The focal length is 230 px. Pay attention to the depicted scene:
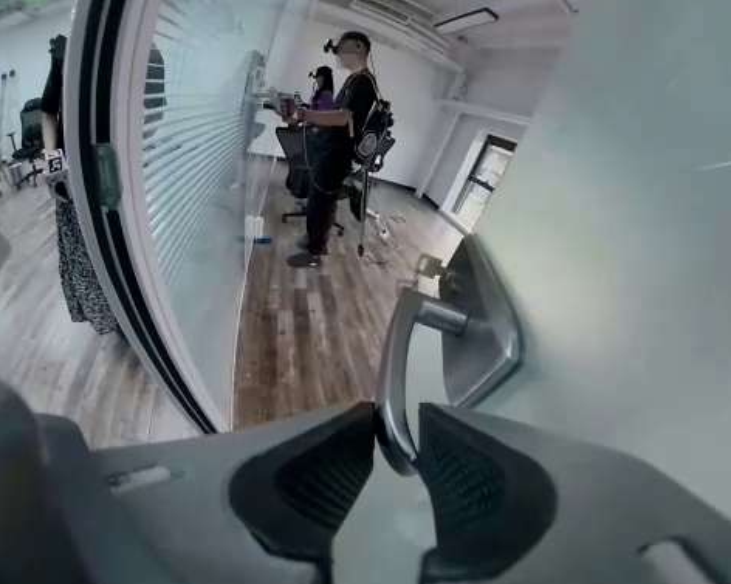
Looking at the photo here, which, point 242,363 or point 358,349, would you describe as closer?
point 242,363

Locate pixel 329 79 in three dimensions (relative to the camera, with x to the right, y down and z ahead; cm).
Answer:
(-47.4, -232.8, 206.3)

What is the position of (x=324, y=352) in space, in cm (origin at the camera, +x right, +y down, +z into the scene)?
(-23.2, 33.6, 129.5)

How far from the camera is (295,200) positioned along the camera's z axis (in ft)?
8.69

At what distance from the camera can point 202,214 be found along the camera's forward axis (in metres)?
0.63

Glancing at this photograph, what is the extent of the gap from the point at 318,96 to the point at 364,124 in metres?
1.55

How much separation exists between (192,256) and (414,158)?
4.69 metres

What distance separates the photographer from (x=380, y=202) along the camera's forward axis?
3.47 m

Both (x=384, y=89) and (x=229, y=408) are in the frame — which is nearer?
(x=229, y=408)

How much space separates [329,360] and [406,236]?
6.522 ft

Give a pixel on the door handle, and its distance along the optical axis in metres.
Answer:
(391, 377), 0.113 metres

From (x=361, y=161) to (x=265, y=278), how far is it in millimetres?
1002

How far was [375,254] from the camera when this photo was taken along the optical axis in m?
2.25

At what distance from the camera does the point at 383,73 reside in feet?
10.36

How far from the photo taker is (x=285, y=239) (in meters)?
2.00

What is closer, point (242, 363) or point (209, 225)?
point (209, 225)

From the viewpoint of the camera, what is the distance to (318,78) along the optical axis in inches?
79.84

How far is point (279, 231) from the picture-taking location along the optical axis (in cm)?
205.9
